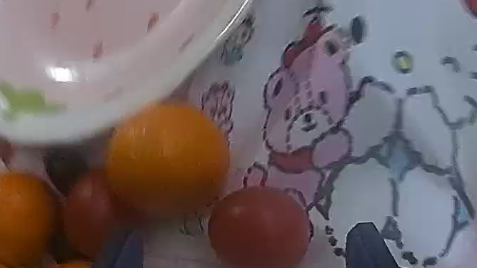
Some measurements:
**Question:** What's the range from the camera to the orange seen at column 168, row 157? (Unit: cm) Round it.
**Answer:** 14 cm

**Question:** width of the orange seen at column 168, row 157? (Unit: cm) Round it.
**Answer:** 4 cm

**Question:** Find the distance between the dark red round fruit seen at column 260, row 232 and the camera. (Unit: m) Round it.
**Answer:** 0.14 m

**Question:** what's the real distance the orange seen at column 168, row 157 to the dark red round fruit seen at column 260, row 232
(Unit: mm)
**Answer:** 37 mm

